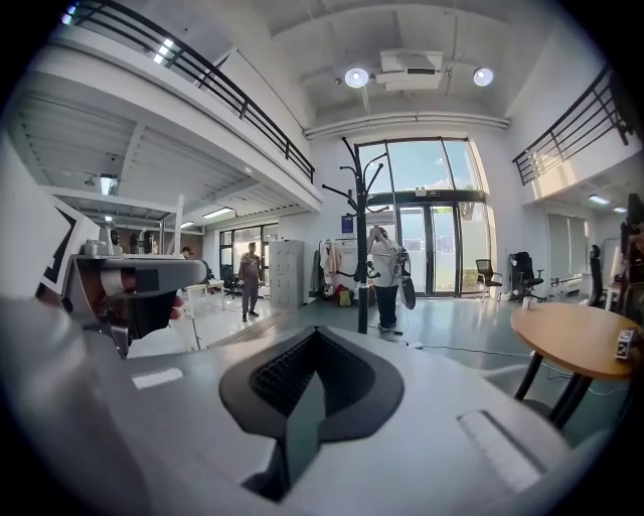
depth at the rack @ x=362, y=242: 0.7 metres
depth at pixel x=317, y=181: 4.2 metres
depth at pixel x=458, y=253: 3.1 metres
depth at pixel x=405, y=280: 1.9 metres
depth at pixel x=299, y=242: 3.9 metres
depth at pixel x=401, y=238: 3.6 metres
